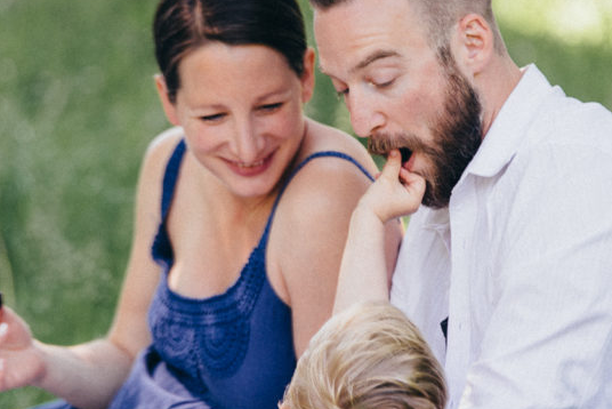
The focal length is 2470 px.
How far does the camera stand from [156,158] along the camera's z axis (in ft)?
23.2

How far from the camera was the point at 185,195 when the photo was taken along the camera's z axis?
269 inches

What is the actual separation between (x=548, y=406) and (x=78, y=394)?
268 cm

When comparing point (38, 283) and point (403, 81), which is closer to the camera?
point (403, 81)

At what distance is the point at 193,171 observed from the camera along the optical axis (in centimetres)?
684

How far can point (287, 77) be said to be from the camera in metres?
6.00

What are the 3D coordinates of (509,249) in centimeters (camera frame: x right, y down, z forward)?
(39, 9, 467)

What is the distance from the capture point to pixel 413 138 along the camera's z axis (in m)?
5.28

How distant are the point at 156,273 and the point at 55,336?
6.88 feet

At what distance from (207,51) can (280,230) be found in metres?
0.47

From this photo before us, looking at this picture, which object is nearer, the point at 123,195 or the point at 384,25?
the point at 384,25

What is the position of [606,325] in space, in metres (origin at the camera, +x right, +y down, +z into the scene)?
(0.53, 0.21, 4.38)

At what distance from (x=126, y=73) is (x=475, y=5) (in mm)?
7927

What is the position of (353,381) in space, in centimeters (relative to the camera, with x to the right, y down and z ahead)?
(8, 31, 435)

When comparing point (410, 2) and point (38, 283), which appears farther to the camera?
point (38, 283)

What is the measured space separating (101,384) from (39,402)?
6.30 ft

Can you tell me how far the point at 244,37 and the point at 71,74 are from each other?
288 inches

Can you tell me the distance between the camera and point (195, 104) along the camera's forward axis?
19.7 feet

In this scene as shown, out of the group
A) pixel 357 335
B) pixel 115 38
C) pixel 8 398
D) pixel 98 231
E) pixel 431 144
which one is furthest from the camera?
pixel 115 38

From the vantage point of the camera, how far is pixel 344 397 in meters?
4.36

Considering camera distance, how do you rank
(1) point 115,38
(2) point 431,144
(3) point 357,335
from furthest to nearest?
(1) point 115,38
(2) point 431,144
(3) point 357,335

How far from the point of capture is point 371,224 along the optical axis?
5.36 meters

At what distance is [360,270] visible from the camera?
5244mm
